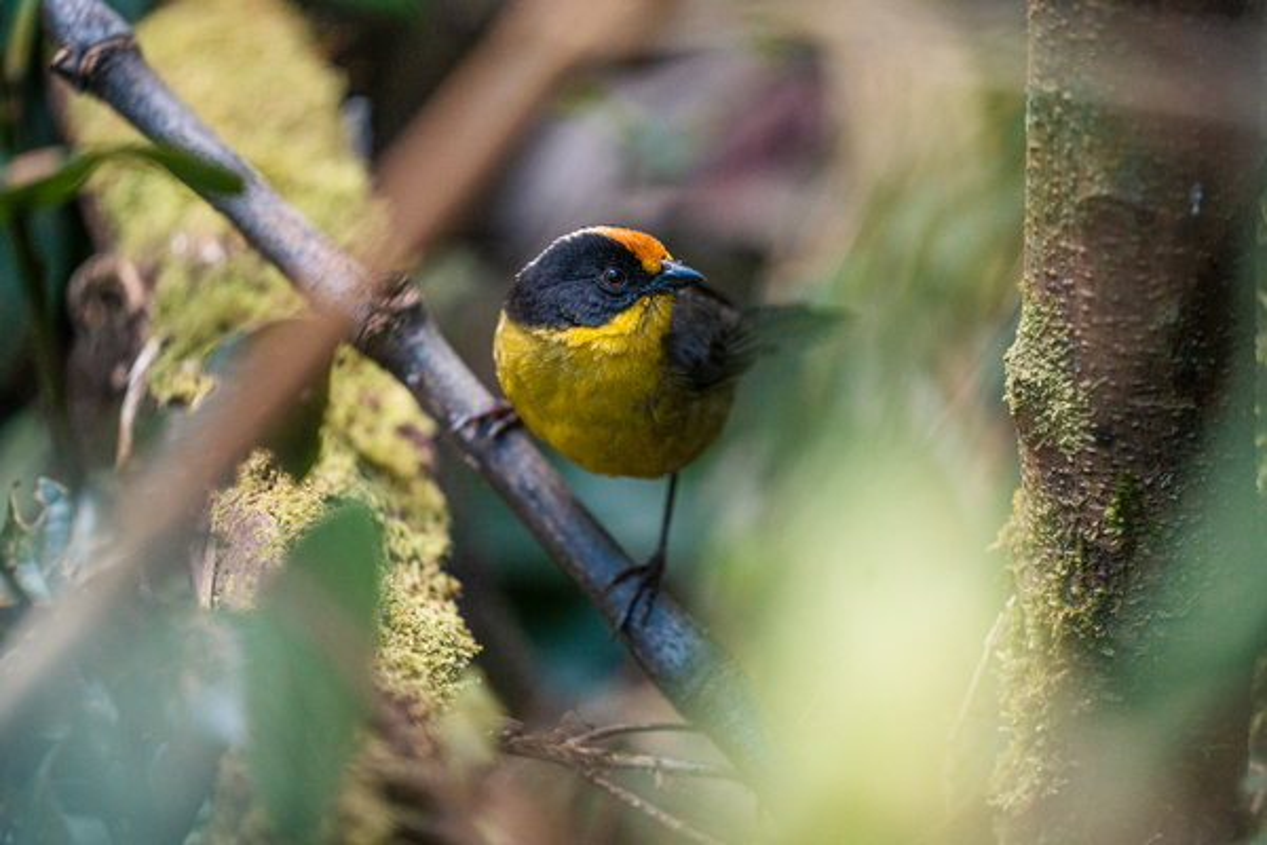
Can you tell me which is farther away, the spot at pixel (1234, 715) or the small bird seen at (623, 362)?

the small bird seen at (623, 362)

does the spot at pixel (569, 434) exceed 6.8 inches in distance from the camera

yes

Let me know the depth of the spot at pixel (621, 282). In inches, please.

10.8 inches

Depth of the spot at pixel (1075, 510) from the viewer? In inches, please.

7.2 inches

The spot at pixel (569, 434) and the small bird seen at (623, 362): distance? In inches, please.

0.8 inches

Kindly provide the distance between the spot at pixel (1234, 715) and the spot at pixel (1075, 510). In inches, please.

1.6 inches

